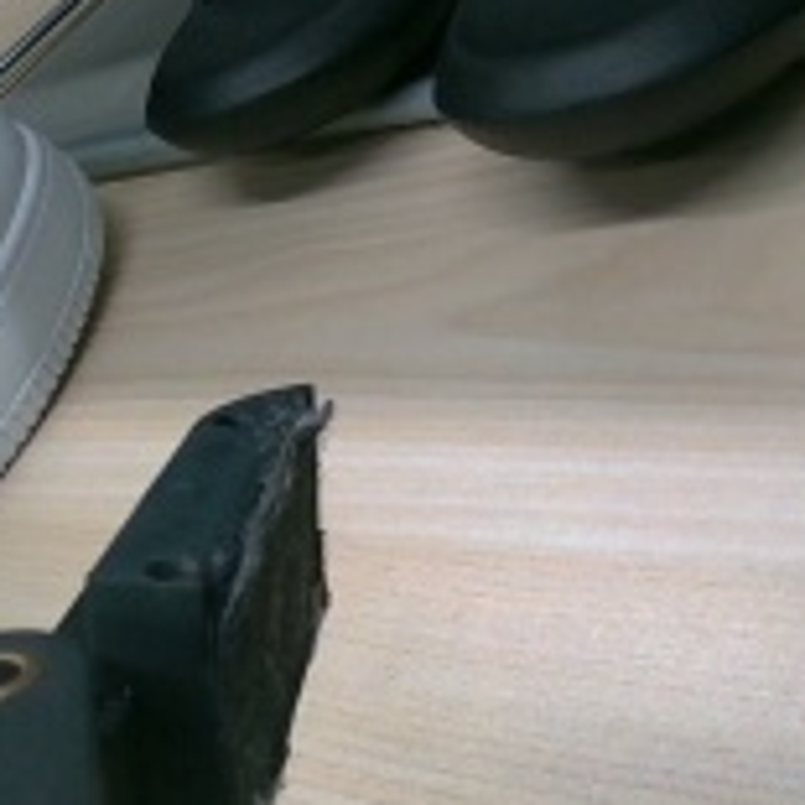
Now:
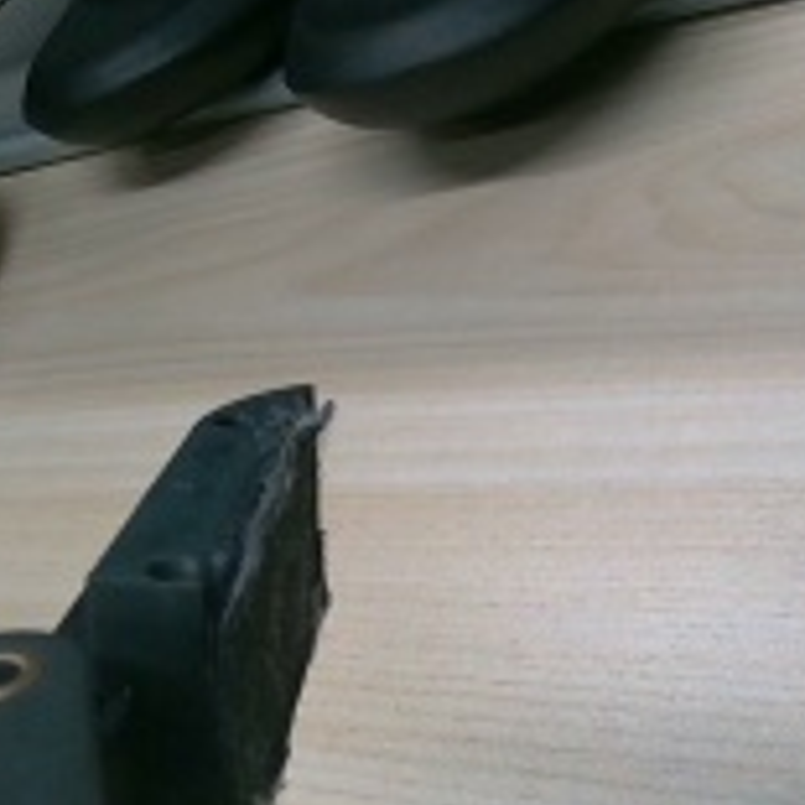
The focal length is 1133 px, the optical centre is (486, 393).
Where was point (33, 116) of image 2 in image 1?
[156, 124]
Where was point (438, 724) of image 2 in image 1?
out of view
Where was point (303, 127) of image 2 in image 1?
[443, 147]
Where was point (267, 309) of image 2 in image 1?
[411, 342]
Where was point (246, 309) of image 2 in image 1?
[388, 341]
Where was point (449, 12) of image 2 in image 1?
[627, 50]
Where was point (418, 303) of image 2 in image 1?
[578, 349]
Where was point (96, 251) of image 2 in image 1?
[220, 267]
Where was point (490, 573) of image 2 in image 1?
[681, 655]
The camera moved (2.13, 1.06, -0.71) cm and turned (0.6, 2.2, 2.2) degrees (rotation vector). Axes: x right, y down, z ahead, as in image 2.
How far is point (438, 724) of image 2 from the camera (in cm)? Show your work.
Same point in image 1: out of view, so can't triangulate
Depth ≈ 14.8 cm
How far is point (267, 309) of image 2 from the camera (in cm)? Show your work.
Same point in image 1: (411, 342)
Lens distortion: small
Without the rotation = (411, 342) rotated by (-0.6, -2.2, -2.2) degrees = (366, 357)
Shift in x = 366 − 267 = 99 px
Pixels from centre = 366 − 486 = -120 px
Depth = (focal length × move right − pixels from centre × move ahead) ÷ shift = (1133 × 2.13 − (-120) × (-0.71)) ÷ 99 = (2413.29 − 85.2) ÷ 99 = 2328.09 ÷ 99 = 23.5 cm
